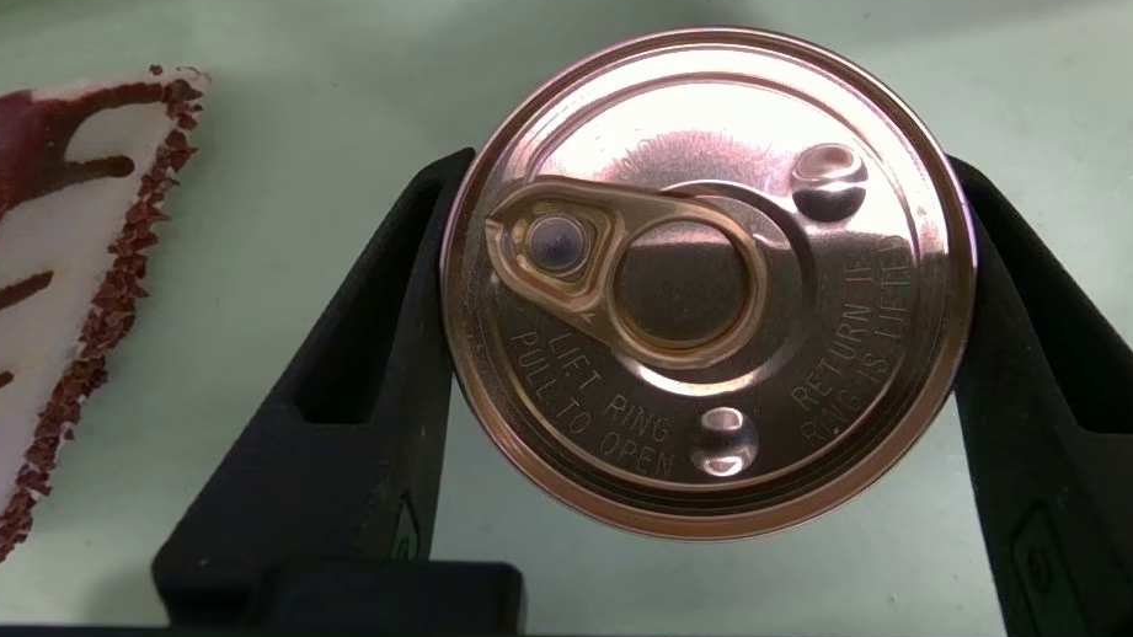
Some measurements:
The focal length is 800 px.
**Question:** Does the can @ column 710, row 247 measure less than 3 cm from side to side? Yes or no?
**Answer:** No

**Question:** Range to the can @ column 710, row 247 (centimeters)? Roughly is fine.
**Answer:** 9 cm

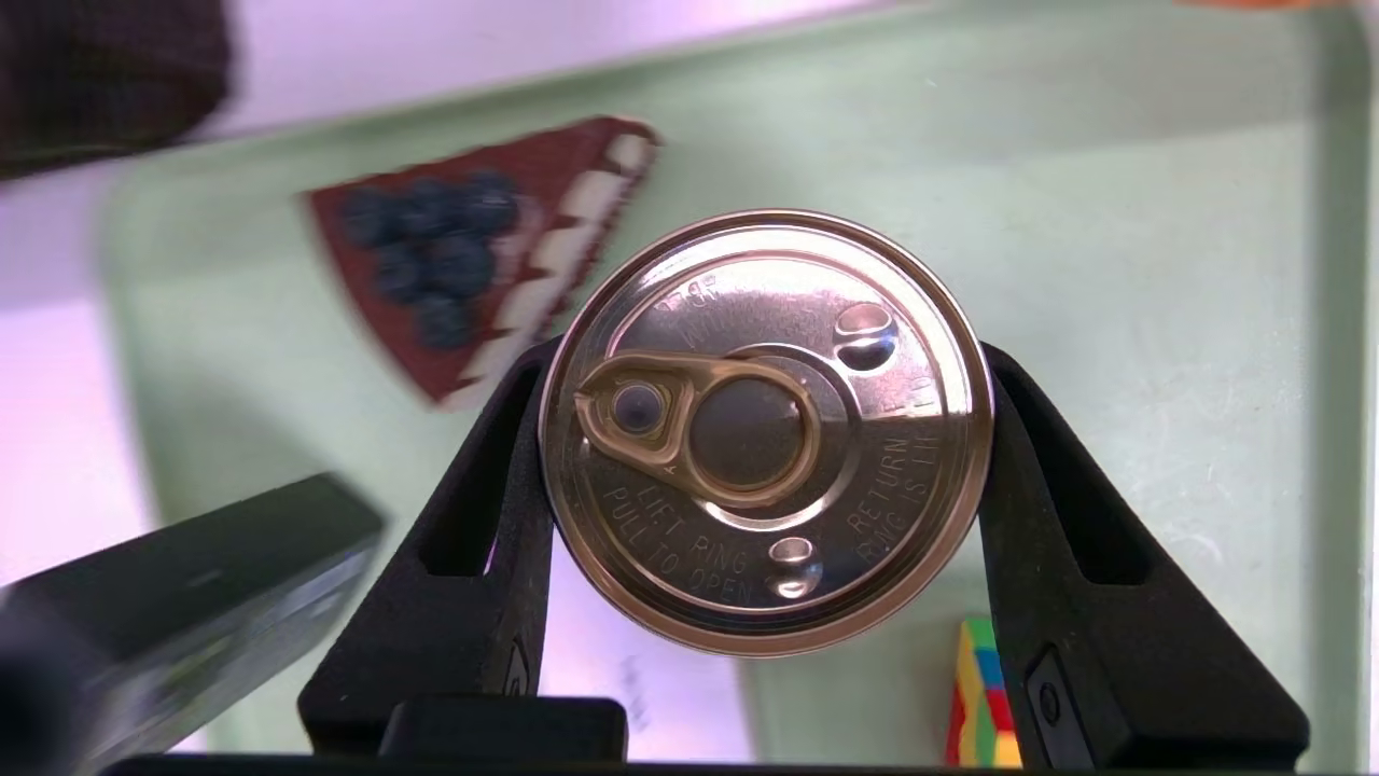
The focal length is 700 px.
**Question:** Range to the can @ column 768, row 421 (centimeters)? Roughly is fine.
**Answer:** 10 cm

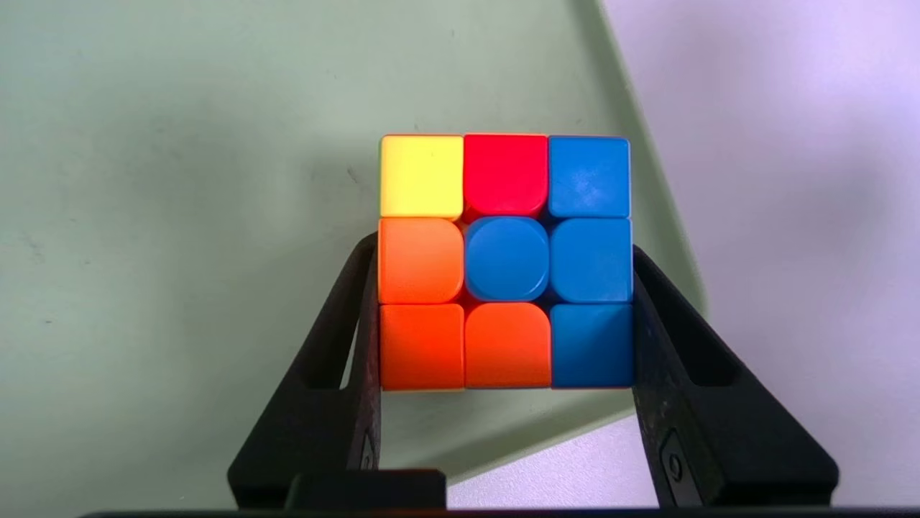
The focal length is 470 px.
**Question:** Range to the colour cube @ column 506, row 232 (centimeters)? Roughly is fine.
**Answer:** 11 cm

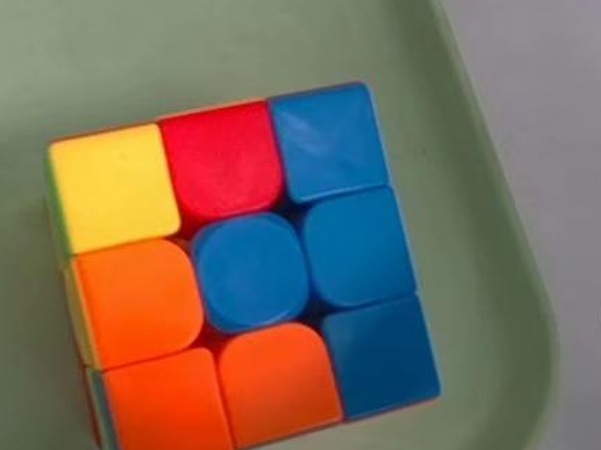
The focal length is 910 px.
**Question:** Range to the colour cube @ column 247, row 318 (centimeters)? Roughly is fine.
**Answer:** 15 cm

